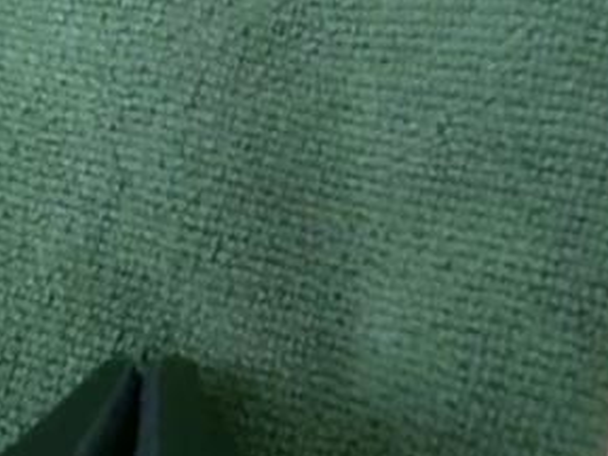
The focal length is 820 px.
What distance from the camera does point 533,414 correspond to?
10.8 cm

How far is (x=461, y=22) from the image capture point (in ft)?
0.394

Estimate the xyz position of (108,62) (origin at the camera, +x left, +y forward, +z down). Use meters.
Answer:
(0.031, 0.125, -0.026)

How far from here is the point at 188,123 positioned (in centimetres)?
12.2

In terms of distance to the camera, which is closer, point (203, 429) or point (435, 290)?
point (203, 429)

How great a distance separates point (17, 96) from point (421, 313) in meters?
0.070

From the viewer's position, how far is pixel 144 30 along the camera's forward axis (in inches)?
4.95

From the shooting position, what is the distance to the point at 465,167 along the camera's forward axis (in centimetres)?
11.6

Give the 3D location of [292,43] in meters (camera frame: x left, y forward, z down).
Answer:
(0.002, 0.123, -0.028)

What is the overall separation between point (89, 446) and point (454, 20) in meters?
0.078

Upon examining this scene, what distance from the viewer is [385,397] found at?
0.112 metres

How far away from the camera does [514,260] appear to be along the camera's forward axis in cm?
11.2

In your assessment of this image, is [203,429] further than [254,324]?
No

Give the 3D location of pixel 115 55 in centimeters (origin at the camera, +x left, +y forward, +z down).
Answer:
(3.0, 12.5, -2.7)

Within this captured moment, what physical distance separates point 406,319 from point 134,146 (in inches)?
1.86

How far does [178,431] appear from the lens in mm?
91

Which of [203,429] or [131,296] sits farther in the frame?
[131,296]

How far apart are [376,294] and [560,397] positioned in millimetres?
27

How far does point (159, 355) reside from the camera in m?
0.116
